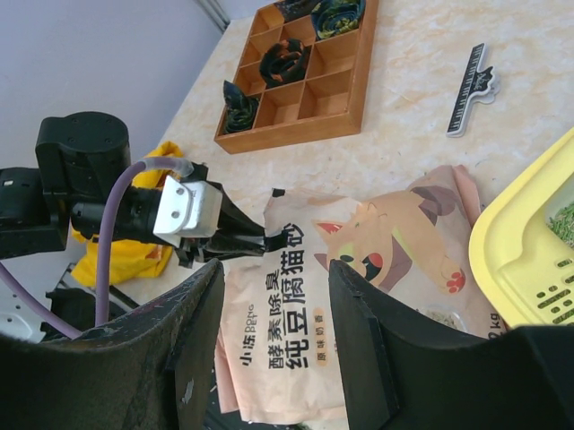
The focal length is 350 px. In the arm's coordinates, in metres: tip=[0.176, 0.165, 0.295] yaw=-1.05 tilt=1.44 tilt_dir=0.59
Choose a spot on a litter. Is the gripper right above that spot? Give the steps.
Litter: pixel (564, 219)
Where the gripper would land: (418, 361)
Gap right in the picture ≈ 0.167 m
Gap up in the picture ≈ 0.115 m
Picture right, in the arm's axes = (cos(yaw), sin(yaw)) = (cos(-1.05), sin(-1.05)) = (0.498, -0.867)
Picture up, in the arm's axes = (-sin(yaw), cos(yaw)) = (0.867, 0.498)
Move = gap right × picture right + gap up × picture up = 0.167 × (0.498, -0.867) + 0.115 × (0.867, 0.498) = (0.183, -0.088) m
Target = tip + move = (0.176, 0.165) + (0.183, -0.088) = (0.359, 0.077) m
Length of the move = √(0.183² + (-0.088)²) = 0.203 m
Lined up (within 0.02 m)? 0.203 ≥ 0.02, so no
